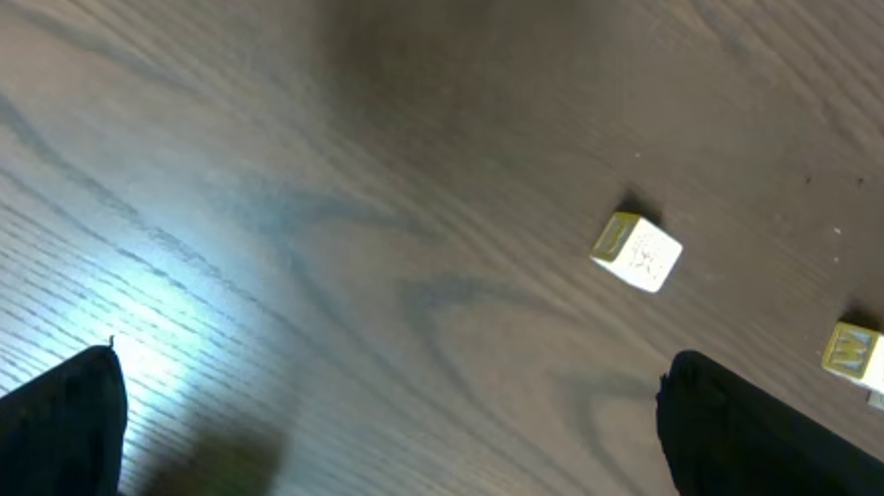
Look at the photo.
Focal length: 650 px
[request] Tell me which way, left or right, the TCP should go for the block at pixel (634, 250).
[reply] right
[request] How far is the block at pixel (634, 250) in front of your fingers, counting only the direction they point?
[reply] roughly 213 mm
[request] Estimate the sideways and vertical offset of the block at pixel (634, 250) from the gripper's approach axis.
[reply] 127 mm right and 122 mm down
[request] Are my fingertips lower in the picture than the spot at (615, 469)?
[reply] no
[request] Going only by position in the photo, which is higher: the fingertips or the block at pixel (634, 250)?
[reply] the block at pixel (634, 250)
